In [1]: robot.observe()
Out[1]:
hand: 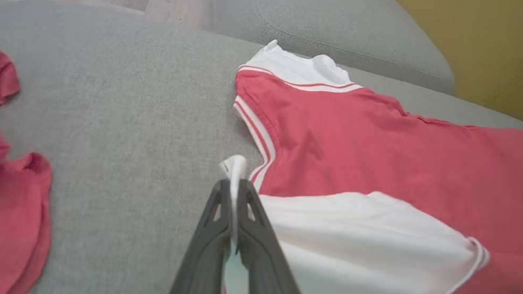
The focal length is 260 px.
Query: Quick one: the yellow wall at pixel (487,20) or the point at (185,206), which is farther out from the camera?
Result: The yellow wall at pixel (487,20)
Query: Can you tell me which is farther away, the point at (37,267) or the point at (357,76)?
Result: The point at (357,76)
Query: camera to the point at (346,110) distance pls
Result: 29.6 cm
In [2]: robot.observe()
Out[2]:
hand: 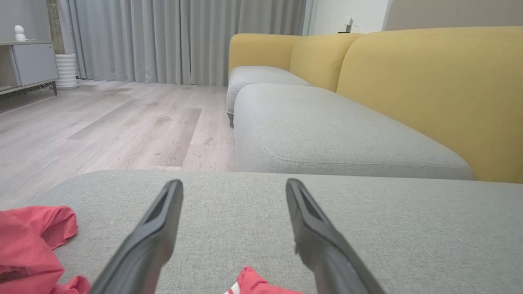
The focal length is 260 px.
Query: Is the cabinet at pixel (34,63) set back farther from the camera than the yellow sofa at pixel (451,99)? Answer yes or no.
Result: Yes
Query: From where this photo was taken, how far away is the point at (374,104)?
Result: 124.4 cm
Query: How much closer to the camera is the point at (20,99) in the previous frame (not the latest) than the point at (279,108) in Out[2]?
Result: 75.3 cm
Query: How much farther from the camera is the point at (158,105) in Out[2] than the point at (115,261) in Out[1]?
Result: 222.9 cm
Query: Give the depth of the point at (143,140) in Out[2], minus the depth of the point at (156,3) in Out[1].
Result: 42.0 cm
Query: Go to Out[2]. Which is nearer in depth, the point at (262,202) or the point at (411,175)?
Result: The point at (262,202)
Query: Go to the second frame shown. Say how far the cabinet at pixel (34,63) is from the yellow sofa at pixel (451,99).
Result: 287.9 cm
